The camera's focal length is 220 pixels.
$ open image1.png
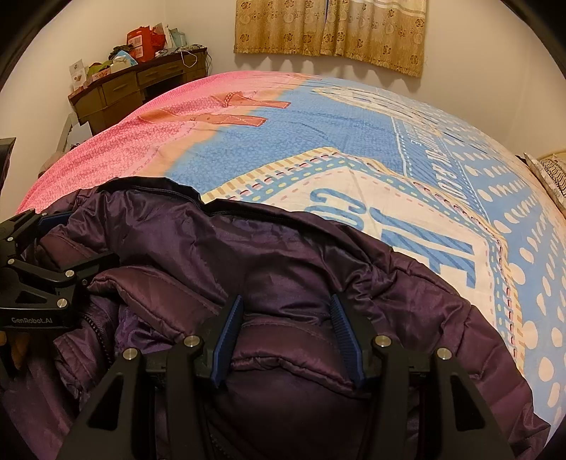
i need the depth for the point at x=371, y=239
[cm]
12.3 cm
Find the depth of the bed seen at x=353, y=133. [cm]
24.9 cm
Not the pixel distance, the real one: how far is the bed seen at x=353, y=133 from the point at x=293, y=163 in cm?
11.9 cm
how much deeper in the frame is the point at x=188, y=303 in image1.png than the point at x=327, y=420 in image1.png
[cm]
3.4 cm
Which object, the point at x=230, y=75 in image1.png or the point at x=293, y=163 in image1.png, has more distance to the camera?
The point at x=230, y=75 in image1.png
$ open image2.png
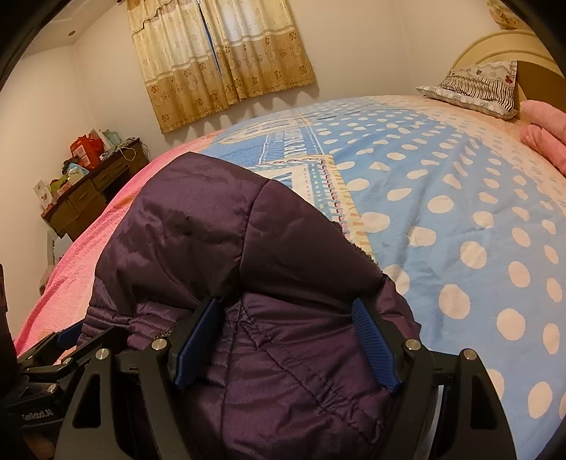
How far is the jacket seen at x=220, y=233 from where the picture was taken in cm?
10.4 cm
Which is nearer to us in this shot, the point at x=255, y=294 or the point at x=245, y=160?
The point at x=255, y=294
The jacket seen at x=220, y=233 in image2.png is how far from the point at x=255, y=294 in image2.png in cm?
3.6 cm
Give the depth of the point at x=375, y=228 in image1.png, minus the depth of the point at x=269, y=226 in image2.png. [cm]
3.9 cm
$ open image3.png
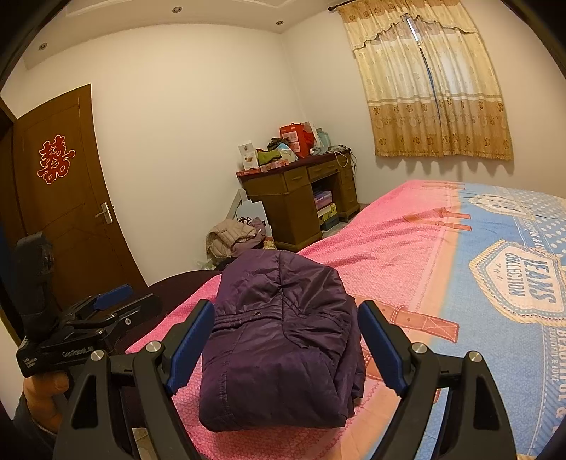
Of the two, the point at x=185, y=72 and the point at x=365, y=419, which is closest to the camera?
The point at x=365, y=419
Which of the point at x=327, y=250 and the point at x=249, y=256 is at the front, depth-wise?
The point at x=249, y=256
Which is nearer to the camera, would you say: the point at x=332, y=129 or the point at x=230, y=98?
The point at x=230, y=98
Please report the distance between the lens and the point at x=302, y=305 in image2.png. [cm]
10.6 cm
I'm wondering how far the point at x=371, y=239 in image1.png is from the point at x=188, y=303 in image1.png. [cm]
10.7 cm
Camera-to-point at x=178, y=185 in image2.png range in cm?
12.1 cm
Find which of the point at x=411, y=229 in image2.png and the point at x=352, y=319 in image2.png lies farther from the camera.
The point at x=411, y=229 in image2.png
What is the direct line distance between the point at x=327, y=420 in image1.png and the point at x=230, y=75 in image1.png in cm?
84.0 cm
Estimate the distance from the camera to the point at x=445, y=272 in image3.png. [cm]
34.7 cm
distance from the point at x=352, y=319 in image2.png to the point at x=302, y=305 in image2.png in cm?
2.7 cm
